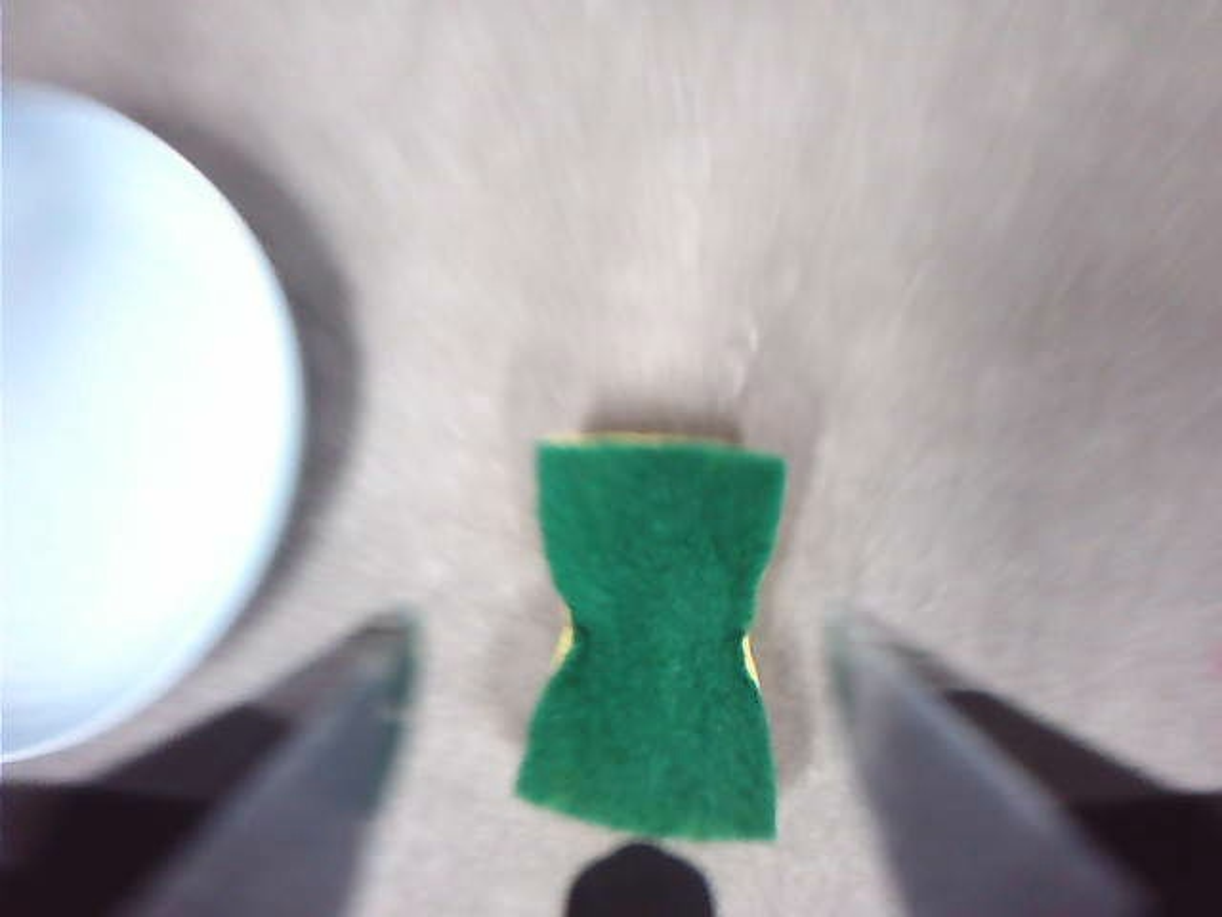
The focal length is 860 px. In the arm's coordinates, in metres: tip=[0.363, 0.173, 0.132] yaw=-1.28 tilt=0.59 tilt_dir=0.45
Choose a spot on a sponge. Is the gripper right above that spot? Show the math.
Sponge: pixel (659, 633)
Spot straight below the gripper: (656, 628)
Error right in the picture ≈ 0.001 m
Error up in the picture ≈ -0.001 m
Picture right, in the arm's axes = (cos(yaw), sin(yaw)) = (cos(-1.28), sin(-1.28)) = (0.287, -0.958)
Picture up, in the arm's axes = (-sin(yaw), cos(yaw)) = (0.958, 0.287)
Move = error right * picture right + error up * picture up = 0.001 * (0.287, -0.958) + (-0.001) * (0.958, 0.287) = (-0.001, -0.001) m
Target = tip + move = (0.363, 0.173) + (-0.001, -0.001) = (0.362, 0.172) m
Length of the move = sqrt((-0.001)^2 + (-0.001)^2) = 0.001 m
Lined up (within 0.02 m)? 0.001 < 0.02, so yes
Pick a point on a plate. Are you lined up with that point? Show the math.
Plate: pixel (115, 423)
Spot straight below the gripper: (656, 628)
Error right in the picture ≈ -0.172 m
Error up in the picture ≈ 0.061 m
Picture right, in the arm's axes = (cos(yaw), sin(yaw)) = (cos(-1.28), sin(-1.28)) = (0.287, -0.958)
Picture up, in the arm's axes = (-sin(yaw), cos(yaw)) = (0.958, 0.287)
Move = error right * picture right + error up * picture up = -0.172 * (0.287, -0.958) + 0.061 * (0.958, 0.287) = (0.009, 0.182) m
Target = tip + move = (0.363, 0.173) + (0.009, 0.182) = (0.372, 0.355) m
Length of the move = sqrt(0.009^2 + 0.182^2) = 0.182 m
Lined up (within 0.02 m)? 0.182 >= 0.02, so no
